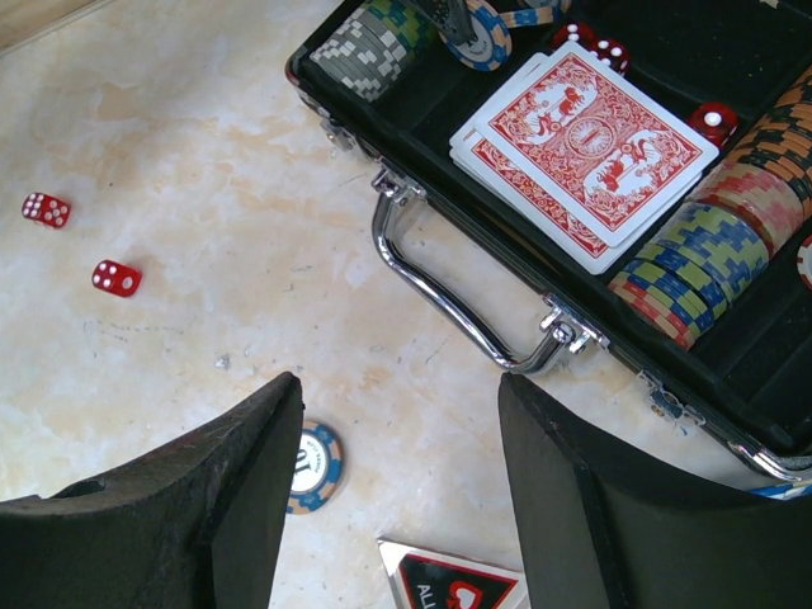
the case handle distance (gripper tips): 5.2 inches
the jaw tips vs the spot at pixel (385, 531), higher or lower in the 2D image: higher
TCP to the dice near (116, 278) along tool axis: 5.0 inches
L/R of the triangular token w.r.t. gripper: right
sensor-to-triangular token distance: 9.3 inches
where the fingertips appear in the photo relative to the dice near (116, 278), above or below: below
